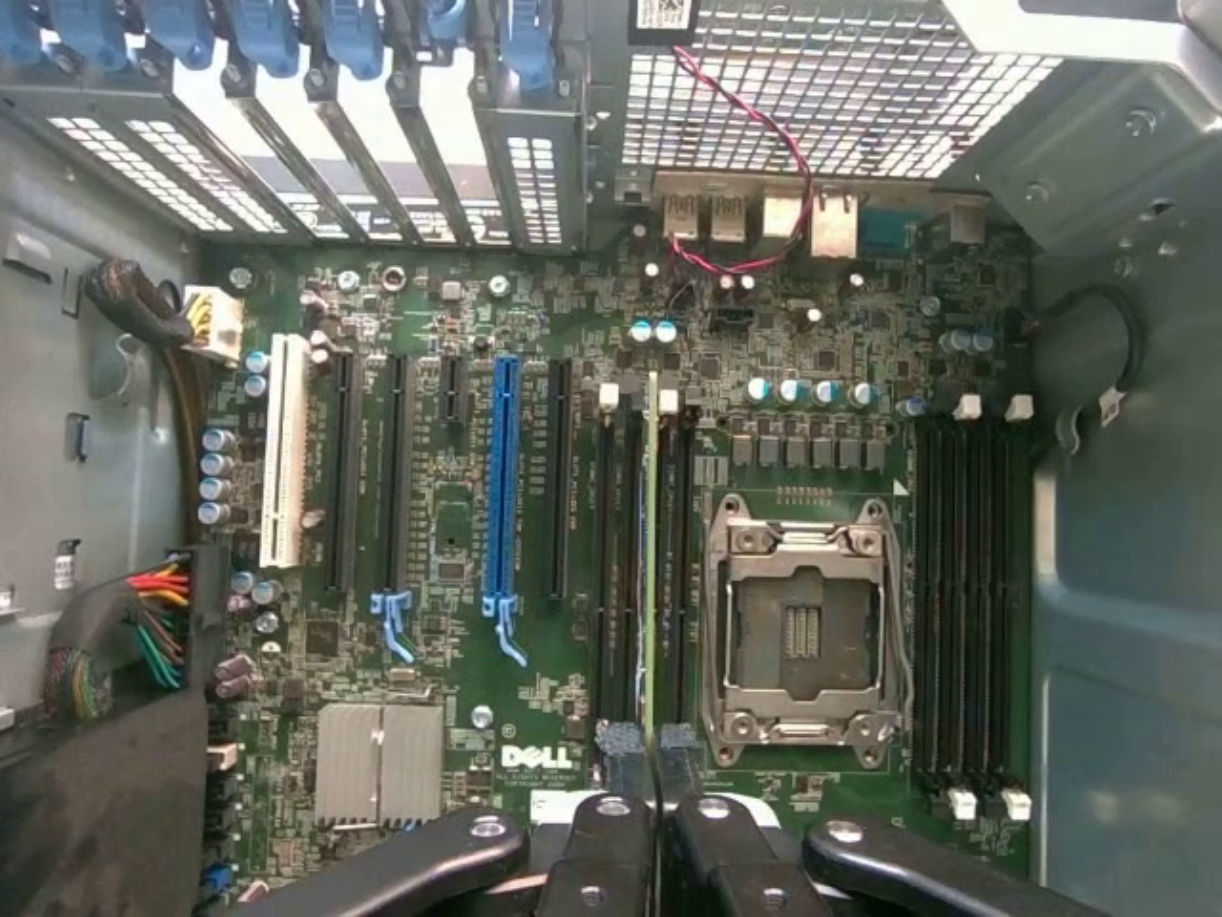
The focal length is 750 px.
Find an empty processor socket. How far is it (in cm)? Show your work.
Pixel: (802, 629)
Edge pixels: (800, 522), (800, 744)
Apparent size = 744 − 522 = 222 px
Physical size ≈ 8.3 cm
Depth = focal length × physical size ÷ apparent size = 750 × 8.3 ÷ 222 = 28.0 cm
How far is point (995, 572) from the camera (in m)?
0.290
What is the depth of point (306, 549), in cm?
28.4
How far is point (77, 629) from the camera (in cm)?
21.6
